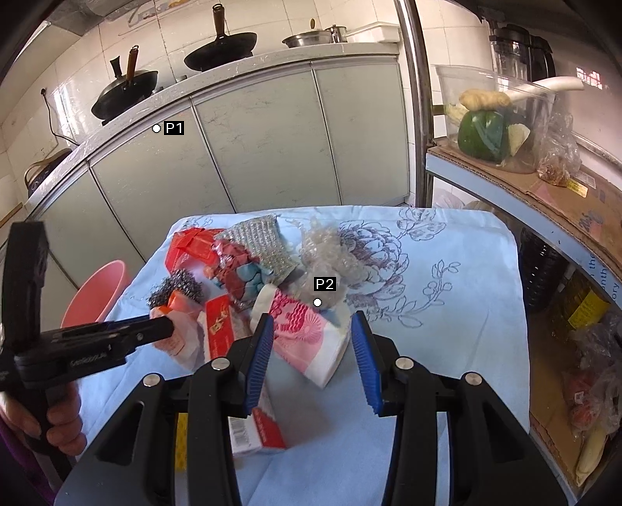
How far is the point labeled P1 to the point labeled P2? Roughly 70.5 cm in a straight line.
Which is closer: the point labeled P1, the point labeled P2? the point labeled P2
